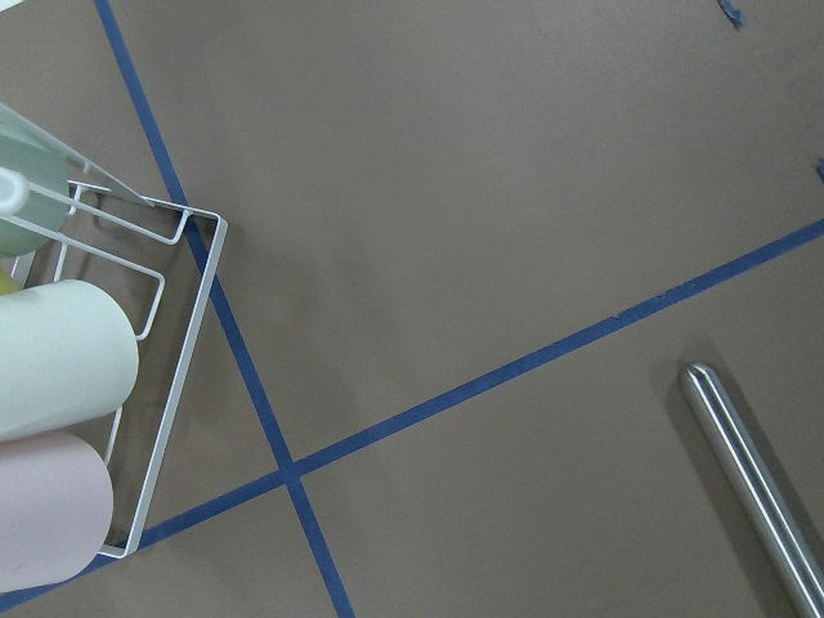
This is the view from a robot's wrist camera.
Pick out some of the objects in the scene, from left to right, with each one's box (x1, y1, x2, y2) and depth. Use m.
1. white dish rack: [0, 103, 228, 559], 0.381 m
2. silver metal rod: [680, 364, 824, 618], 0.357 m

